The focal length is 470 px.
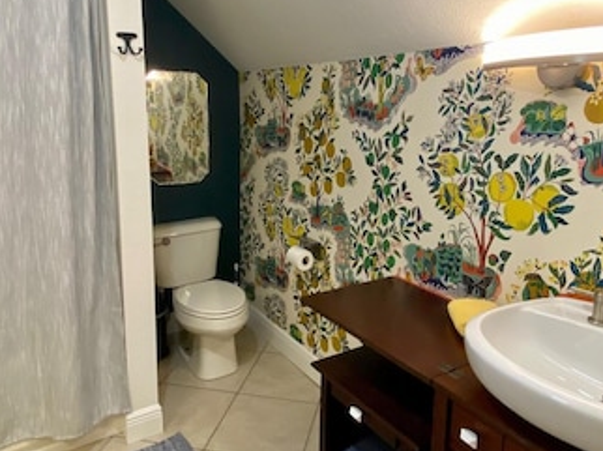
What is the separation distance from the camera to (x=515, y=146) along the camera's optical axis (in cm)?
134

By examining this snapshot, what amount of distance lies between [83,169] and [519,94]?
4.78ft

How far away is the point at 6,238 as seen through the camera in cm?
164

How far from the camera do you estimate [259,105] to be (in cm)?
256

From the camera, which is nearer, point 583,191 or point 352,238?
point 583,191

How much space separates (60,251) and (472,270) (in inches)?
56.1

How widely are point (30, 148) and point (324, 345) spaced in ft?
4.87

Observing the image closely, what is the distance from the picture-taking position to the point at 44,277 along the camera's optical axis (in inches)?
67.7

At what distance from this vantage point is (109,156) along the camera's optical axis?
1730mm

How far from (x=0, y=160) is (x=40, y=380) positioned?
816mm

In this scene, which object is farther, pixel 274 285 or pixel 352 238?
pixel 274 285

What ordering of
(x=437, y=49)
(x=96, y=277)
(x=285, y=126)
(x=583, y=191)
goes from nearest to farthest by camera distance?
1. (x=583, y=191)
2. (x=437, y=49)
3. (x=96, y=277)
4. (x=285, y=126)

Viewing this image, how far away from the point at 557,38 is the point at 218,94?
2.00 metres

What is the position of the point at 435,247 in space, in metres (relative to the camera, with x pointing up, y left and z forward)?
(-0.07, -0.47, 1.64)

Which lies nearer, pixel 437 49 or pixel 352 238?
pixel 437 49

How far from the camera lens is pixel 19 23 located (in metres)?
1.52

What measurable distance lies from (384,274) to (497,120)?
0.76 metres

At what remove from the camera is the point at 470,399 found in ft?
3.39

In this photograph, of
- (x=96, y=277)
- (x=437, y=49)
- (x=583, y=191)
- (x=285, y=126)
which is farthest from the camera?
(x=285, y=126)

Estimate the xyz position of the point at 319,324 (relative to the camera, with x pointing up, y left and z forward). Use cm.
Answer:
(-47, -9, 231)

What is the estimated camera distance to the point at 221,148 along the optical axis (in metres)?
2.77

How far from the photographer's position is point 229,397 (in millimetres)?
2276

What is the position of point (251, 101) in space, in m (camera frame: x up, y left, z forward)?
(0.71, 0.27, 2.63)
